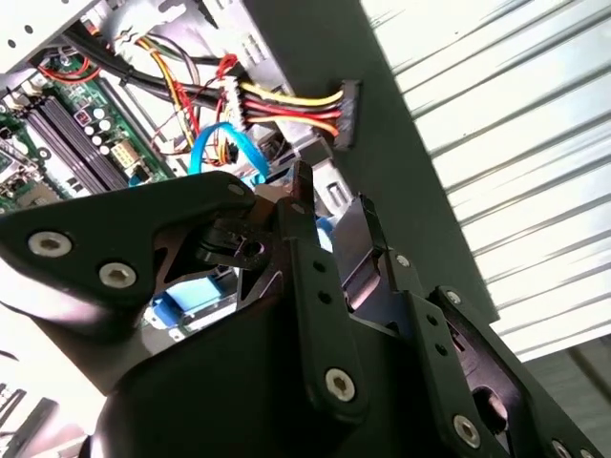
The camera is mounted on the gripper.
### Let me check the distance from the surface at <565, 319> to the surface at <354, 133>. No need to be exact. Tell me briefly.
approx 407 mm

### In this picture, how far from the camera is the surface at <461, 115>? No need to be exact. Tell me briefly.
Maybe 319 mm.

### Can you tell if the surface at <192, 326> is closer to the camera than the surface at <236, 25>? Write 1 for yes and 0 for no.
0

